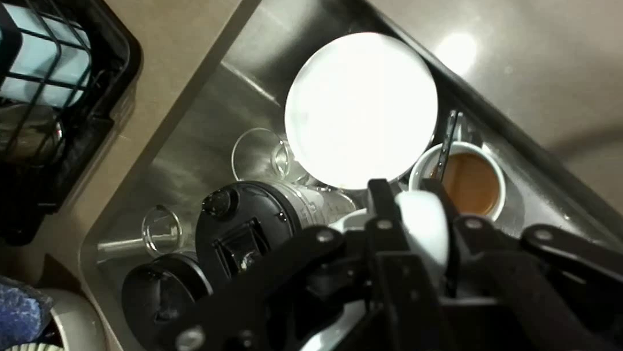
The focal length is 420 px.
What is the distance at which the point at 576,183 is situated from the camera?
0.254 meters

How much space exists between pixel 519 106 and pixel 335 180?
216 mm

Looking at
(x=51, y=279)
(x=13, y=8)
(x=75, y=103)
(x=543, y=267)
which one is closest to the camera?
(x=543, y=267)

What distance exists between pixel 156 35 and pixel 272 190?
0.204 m

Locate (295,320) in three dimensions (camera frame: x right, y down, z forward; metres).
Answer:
(-0.004, 0.038, 0.110)

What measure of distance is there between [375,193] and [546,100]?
0.156 metres

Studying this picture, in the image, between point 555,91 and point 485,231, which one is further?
point 555,91

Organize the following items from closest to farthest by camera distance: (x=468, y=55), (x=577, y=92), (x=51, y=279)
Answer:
(x=577, y=92) < (x=468, y=55) < (x=51, y=279)

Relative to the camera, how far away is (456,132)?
387 mm

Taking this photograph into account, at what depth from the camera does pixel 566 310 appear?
0.268ft

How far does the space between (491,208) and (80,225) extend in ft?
1.380

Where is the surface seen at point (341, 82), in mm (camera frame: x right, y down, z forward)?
(32, -99, 446)

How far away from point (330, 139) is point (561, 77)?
0.805 feet

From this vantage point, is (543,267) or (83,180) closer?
(543,267)

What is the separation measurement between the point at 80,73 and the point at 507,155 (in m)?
0.425

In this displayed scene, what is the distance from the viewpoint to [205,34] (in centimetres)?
38.2

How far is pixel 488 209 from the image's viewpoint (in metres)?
0.399

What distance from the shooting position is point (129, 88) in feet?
1.406

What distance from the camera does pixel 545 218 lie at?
1.358ft

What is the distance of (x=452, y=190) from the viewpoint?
0.427 m

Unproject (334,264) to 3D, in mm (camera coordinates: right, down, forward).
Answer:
(6, 25, 117)

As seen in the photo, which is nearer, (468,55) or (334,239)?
(334,239)

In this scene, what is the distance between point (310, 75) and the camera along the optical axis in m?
0.454
